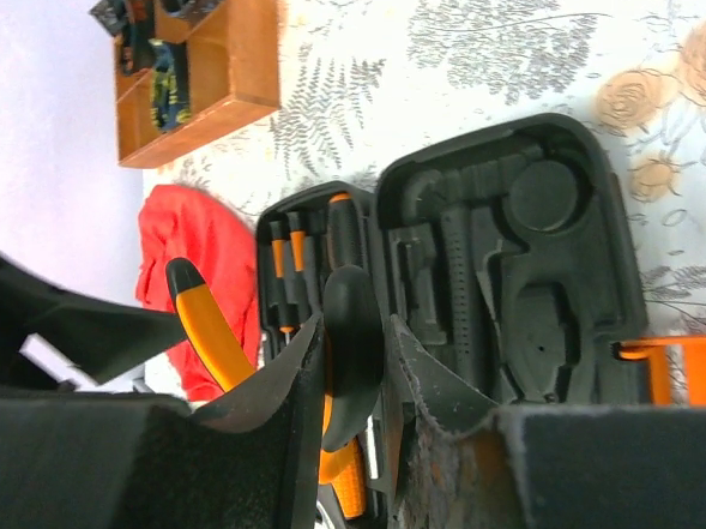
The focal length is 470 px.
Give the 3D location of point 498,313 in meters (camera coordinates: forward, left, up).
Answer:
(0.258, -0.080, -0.027)

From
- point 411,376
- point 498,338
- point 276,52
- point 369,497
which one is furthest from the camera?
point 276,52

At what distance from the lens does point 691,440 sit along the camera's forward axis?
32 mm

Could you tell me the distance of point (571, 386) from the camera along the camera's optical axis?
0.747 feet

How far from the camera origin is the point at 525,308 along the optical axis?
9.35 inches

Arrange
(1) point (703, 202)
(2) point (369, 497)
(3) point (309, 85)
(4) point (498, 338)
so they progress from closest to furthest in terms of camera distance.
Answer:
(1) point (703, 202)
(4) point (498, 338)
(2) point (369, 497)
(3) point (309, 85)

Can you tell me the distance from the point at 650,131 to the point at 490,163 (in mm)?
79

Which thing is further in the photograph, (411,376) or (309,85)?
(309,85)

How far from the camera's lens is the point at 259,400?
0.264 feet

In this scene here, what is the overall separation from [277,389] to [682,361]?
0.199 meters

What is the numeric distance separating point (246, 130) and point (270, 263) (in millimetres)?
159

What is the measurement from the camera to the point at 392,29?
32.5 cm

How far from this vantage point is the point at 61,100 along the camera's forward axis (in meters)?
0.677

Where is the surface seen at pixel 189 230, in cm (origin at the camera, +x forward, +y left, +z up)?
(54.2, 18.8, 3.9)

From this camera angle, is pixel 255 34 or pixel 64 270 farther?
pixel 64 270

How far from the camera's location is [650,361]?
0.622 ft

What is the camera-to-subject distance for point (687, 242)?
0.658ft

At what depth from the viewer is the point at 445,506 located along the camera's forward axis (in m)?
0.048

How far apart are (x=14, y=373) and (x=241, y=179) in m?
0.290

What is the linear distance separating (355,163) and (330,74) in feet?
0.263

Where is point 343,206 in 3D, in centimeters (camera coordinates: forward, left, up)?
(32.2, 0.6, 3.9)

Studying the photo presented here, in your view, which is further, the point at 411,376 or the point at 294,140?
the point at 294,140

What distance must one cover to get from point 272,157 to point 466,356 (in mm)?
276
